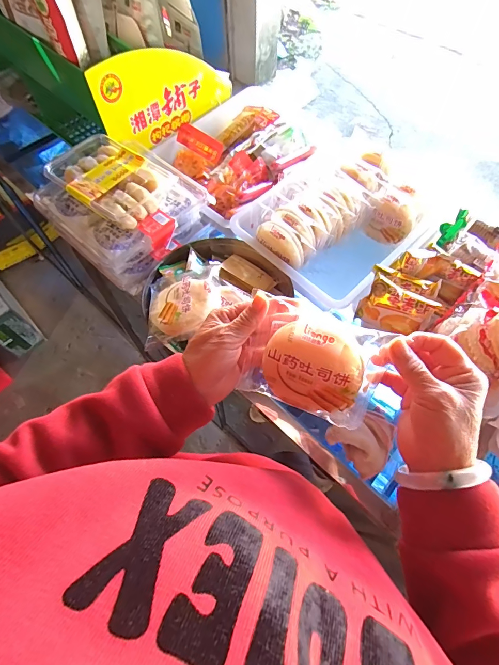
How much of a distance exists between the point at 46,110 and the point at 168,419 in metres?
0.853

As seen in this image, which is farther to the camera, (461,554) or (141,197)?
(141,197)

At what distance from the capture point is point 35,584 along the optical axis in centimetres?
14.5

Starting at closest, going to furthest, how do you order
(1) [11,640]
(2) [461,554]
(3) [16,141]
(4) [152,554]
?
(1) [11,640]
(4) [152,554]
(2) [461,554]
(3) [16,141]

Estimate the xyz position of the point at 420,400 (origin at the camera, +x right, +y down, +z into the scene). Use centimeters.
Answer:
(13.4, 5.3, 27.0)

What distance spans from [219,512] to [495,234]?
1.946 ft

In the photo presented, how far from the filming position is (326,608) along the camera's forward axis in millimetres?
180

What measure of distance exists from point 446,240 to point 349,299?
0.196 metres

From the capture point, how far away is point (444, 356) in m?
0.291

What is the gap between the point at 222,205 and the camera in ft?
2.085

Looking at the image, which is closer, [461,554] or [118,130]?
[461,554]

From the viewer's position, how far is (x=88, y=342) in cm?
141.8

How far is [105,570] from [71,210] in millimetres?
537

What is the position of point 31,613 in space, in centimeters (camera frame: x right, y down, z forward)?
(-8.6, 11.2, 13.6)

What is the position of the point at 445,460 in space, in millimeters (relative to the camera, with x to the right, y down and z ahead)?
(151, 99, 264)

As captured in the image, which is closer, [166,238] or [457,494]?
[457,494]

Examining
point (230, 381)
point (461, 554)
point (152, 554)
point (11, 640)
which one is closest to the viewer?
point (11, 640)

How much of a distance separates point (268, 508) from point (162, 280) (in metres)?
0.398

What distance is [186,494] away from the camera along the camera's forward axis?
0.212 meters

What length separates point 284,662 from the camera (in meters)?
0.134

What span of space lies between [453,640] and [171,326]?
393 millimetres

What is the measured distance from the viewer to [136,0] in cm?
55.4

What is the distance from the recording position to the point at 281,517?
0.779 ft
